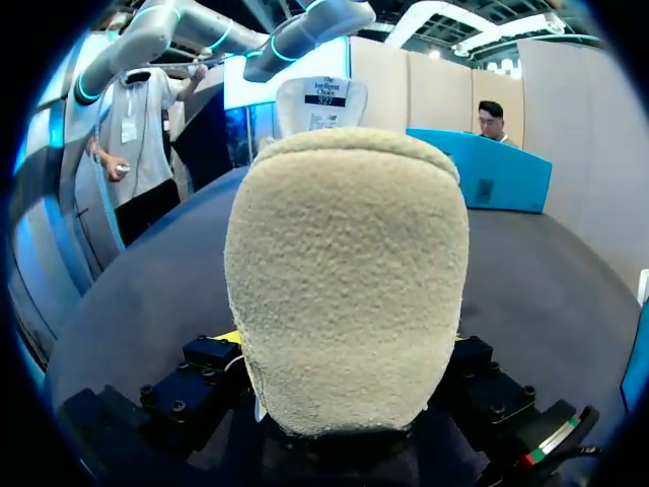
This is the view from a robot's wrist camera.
1. depth from camera for the spot at pixel (x=216, y=138)
61.9 in, roughly.
2. Estimate the camera's range to the spot at pixel (x=314, y=97).
Roughly 5.6 in.
3. Estimate the distance that separates the spot at pixel (x=314, y=97) and the spot at pixel (x=216, y=138).
Looks like 80.4 in.
4. Of the spot at pixel (x=380, y=281) and the spot at pixel (x=185, y=310), which is a longer way from the camera?
the spot at pixel (x=185, y=310)
5. Need depth of the spot at pixel (x=315, y=183) from the camera.
About 1.7 in from the camera.
6. The spot at pixel (x=373, y=330) is less than 1 in from camera, true? Return a boolean.
false
7. What's the depth to the spot at pixel (x=227, y=208)?
14.3 in from the camera.
8. What's the spatial distance between the spot at pixel (x=315, y=183) and the spot at pixel (x=227, y=208)?
I'd say 15.2 in.
